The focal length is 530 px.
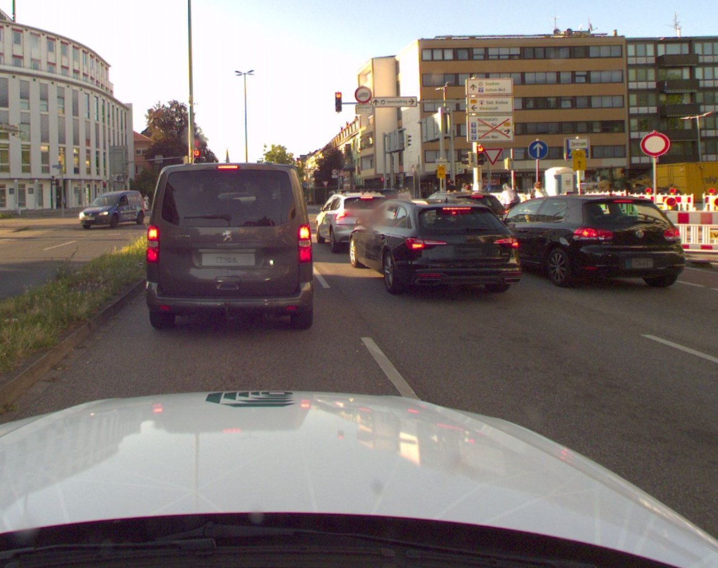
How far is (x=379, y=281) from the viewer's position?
953 cm

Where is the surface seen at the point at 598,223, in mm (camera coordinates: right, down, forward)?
(3507, -974, 9049)

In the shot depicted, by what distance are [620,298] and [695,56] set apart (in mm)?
71032

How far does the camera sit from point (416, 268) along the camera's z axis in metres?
7.77

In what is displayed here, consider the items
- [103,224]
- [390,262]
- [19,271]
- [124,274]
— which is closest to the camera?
[124,274]

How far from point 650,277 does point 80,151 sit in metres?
64.5

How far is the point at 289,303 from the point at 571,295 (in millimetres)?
4785

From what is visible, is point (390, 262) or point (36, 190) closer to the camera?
point (390, 262)

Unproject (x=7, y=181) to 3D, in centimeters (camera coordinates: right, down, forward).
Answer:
(-3898, -1058, 5158)

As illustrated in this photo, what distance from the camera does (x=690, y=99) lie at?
6748 cm

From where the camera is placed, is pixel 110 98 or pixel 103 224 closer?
pixel 103 224

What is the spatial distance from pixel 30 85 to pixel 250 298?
61.8m

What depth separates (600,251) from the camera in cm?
908

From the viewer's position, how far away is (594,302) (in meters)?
8.25

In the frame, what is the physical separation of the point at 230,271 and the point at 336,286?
146 inches

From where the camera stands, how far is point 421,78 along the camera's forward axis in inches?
2322

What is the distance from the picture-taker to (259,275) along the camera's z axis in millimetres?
5563

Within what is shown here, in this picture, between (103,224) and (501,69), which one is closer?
(103,224)

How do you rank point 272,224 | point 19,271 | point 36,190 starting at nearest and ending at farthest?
point 272,224, point 19,271, point 36,190

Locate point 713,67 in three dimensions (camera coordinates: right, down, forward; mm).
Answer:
(39298, -24944, 67582)

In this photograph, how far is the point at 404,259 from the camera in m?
7.92

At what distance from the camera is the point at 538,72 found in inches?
2453

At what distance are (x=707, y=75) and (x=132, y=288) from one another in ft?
252
